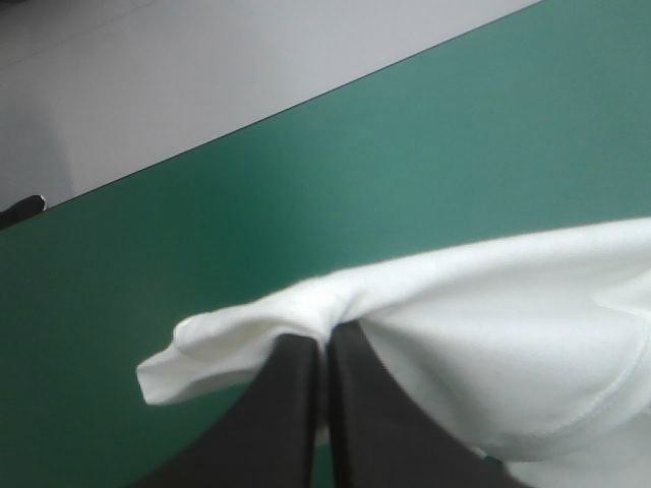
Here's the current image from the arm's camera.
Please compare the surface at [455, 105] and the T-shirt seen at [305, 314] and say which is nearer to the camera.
T-shirt seen at [305, 314]
